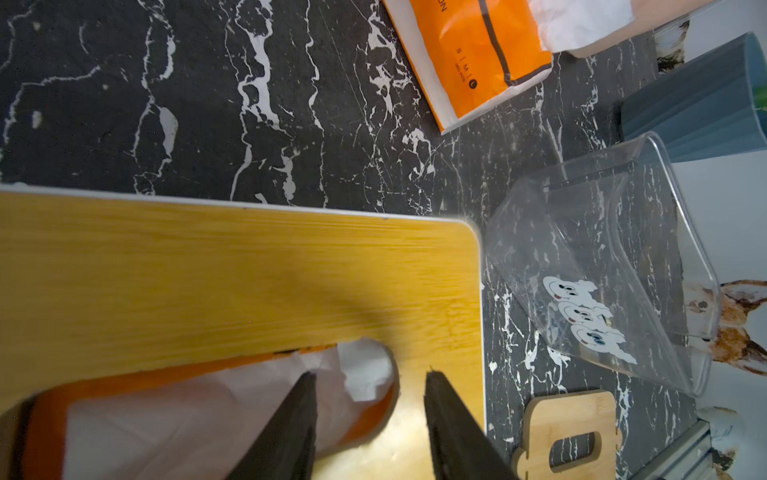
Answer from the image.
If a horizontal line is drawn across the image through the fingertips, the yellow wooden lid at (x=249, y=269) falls above it.
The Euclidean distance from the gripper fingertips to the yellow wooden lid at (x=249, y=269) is 5.8 cm.
